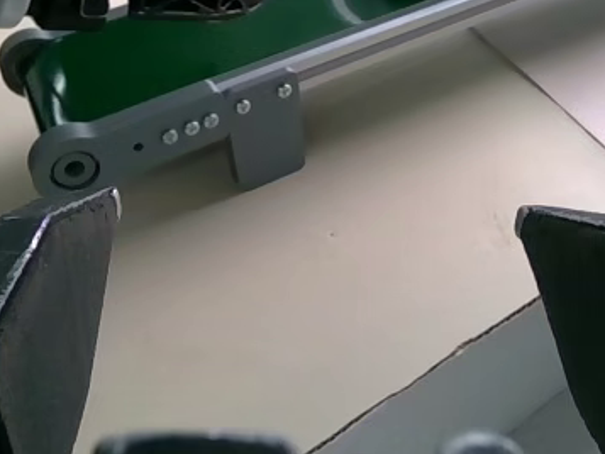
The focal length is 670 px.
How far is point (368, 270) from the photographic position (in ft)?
1.011

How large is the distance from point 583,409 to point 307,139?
0.293 meters

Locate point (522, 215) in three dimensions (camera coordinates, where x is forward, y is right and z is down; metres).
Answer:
(0.107, 0.035, -0.002)

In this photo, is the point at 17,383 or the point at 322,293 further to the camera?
the point at 322,293

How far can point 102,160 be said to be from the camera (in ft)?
0.962

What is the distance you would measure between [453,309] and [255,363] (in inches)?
3.46

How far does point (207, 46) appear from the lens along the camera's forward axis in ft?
1.073

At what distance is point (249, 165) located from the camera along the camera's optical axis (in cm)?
33.5

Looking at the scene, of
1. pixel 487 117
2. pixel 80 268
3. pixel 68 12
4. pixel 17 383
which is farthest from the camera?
pixel 487 117

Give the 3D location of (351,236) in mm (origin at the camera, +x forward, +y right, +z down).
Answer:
(322, 23, 4)

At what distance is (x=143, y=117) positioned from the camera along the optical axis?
0.290m

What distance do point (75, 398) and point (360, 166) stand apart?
285mm

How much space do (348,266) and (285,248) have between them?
0.031 metres

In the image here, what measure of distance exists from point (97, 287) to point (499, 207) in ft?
0.885

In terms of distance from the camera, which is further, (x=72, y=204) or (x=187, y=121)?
(x=187, y=121)

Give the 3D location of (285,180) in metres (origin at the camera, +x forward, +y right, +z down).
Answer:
(0.349, -0.009, -0.025)

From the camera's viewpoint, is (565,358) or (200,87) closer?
(565,358)

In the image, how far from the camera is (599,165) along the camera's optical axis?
0.349 metres

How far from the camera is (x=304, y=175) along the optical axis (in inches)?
13.83

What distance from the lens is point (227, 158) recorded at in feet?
1.101

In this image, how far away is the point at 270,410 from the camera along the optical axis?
26.3cm

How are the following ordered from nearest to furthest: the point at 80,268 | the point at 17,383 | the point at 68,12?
the point at 17,383 < the point at 80,268 < the point at 68,12

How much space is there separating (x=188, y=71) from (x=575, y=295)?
0.255 meters
